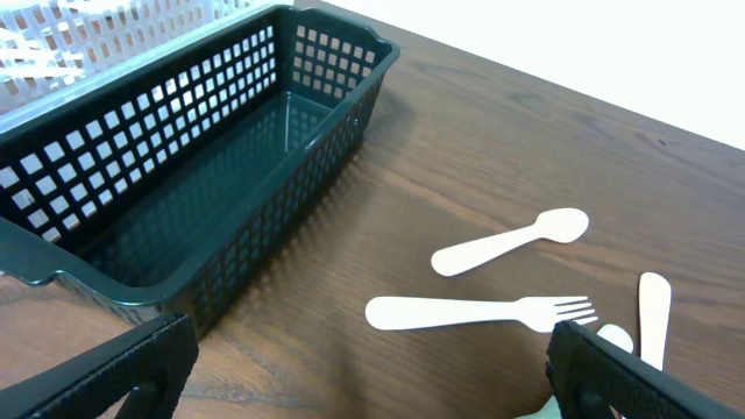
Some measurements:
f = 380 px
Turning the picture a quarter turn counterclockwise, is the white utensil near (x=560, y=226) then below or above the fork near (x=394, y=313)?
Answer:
Above.
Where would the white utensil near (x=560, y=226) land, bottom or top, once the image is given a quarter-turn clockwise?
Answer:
Bottom.
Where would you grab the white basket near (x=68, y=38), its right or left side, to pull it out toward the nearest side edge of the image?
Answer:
Left.
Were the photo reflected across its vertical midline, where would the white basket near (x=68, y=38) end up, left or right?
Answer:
Right.
